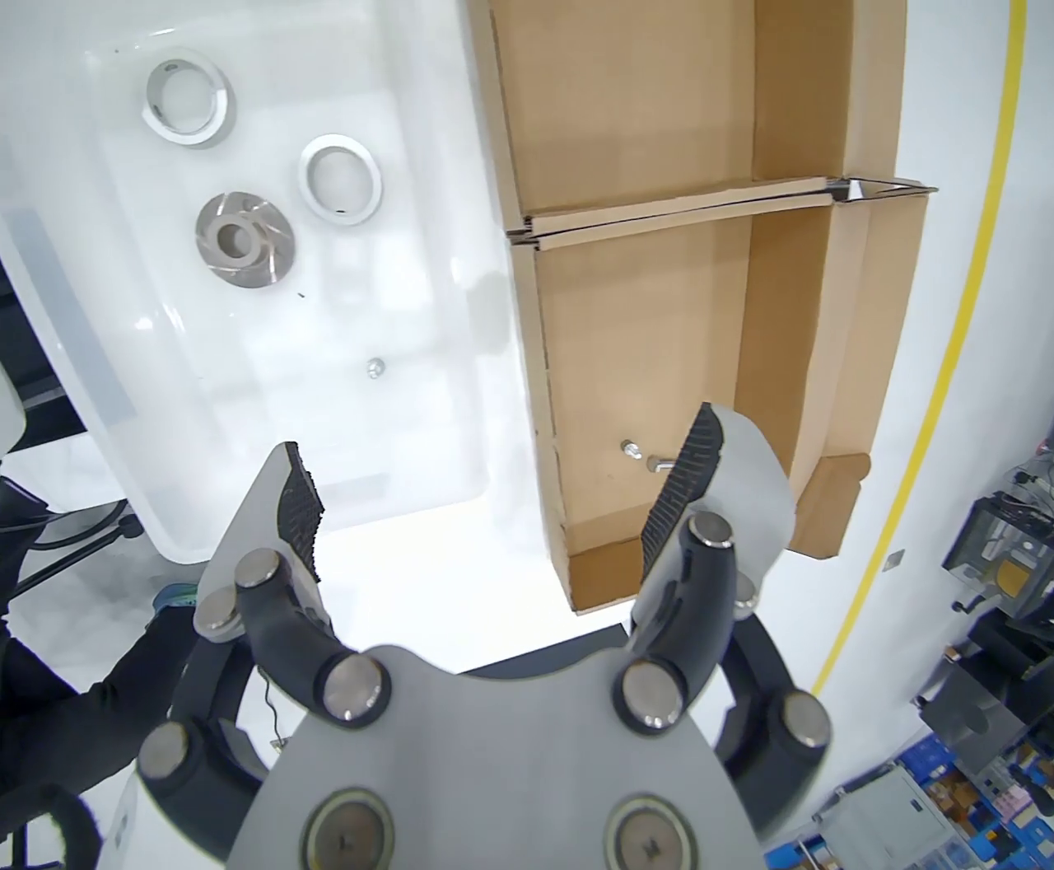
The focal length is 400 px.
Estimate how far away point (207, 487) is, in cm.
30.4
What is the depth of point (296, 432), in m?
0.307
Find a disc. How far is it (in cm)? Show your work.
Position in the image: (244, 240)
Opposite edges: (239, 191), (251, 289)
Span in pixels = √((251 − 239)² + (289 − 191)²) = 99 px
Physical span ≈ 5.6 cm
Distance = focal length × physical span ÷ span in pixels = 400 × 5.6 ÷ 99 = 22.6 cm
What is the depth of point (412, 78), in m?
0.227
